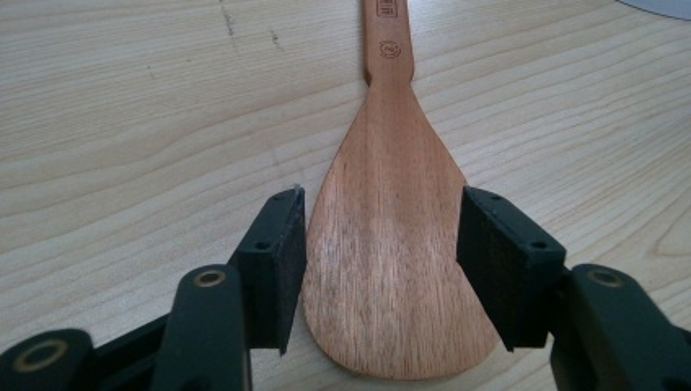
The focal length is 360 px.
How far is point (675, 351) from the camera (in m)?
0.050
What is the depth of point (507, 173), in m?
0.163
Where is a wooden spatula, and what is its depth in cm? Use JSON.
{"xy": [400, 323], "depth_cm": 12.3}
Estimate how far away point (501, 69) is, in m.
0.190
